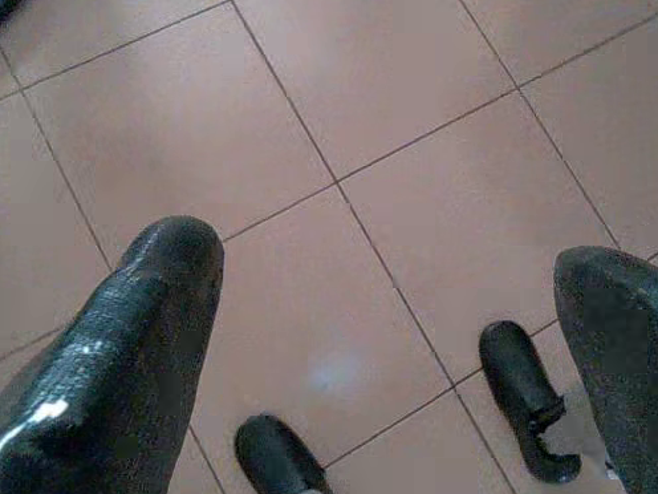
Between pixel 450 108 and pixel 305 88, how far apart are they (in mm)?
196

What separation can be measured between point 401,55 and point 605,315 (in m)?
0.700

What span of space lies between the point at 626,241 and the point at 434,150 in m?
0.285

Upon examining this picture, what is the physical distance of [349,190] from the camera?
2.269 ft

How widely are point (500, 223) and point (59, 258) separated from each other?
1.807 ft

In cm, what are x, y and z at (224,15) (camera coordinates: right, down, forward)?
(-13.9, -31.1, 71.8)

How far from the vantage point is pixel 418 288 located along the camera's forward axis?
673mm

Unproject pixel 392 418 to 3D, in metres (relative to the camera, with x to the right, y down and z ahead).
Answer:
(0.076, 0.203, 0.646)

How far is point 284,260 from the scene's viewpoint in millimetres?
672

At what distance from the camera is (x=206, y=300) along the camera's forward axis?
9.4 cm

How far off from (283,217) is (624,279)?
0.613 metres

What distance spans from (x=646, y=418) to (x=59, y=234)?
703mm

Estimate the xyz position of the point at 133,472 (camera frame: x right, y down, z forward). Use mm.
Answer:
(-23, 27, 67)

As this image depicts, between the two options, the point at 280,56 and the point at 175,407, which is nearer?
the point at 175,407

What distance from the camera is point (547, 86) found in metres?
0.736

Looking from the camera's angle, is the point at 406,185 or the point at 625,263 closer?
the point at 625,263

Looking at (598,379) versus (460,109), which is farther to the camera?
(460,109)

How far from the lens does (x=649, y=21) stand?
777 millimetres

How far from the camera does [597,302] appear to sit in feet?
0.278

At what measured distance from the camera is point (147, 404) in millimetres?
68

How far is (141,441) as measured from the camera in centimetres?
6.8
